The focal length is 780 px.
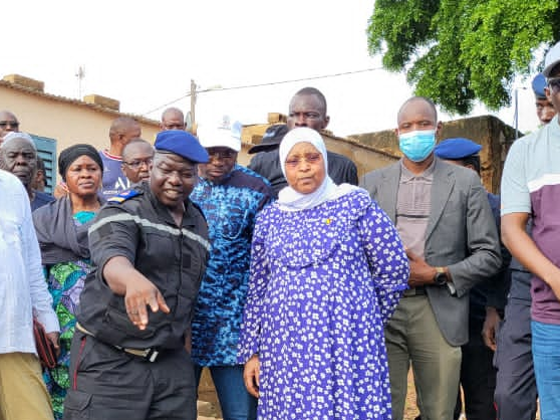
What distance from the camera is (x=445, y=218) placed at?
446 cm

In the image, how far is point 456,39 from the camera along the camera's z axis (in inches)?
601

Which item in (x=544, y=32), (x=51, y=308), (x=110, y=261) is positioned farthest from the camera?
(x=544, y=32)

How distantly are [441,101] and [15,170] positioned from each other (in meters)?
11.6

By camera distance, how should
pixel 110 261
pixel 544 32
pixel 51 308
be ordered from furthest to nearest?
pixel 544 32 → pixel 51 308 → pixel 110 261

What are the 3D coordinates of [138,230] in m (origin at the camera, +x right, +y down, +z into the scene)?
(-0.67, 0.10, 3.68)

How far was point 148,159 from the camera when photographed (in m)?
5.45

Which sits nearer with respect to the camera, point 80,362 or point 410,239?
point 80,362

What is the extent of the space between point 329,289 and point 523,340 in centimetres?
115

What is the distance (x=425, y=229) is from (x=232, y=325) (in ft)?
3.94

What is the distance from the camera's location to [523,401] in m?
4.09

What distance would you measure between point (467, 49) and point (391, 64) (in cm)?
304

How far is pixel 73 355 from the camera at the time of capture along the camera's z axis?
379 centimetres

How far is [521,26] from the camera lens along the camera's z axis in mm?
13527

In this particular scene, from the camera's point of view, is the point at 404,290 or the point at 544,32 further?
the point at 544,32

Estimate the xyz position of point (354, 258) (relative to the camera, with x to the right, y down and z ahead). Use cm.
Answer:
(35, 24, 381)

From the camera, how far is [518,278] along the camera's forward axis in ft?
14.1

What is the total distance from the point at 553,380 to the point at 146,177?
298 cm

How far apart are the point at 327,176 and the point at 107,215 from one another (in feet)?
3.60

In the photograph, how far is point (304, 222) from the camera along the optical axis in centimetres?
386

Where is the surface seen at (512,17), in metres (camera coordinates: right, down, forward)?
(3.75, -3.08, 13.66)

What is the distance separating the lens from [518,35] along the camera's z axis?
1351 centimetres

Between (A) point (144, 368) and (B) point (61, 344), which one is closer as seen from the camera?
(A) point (144, 368)
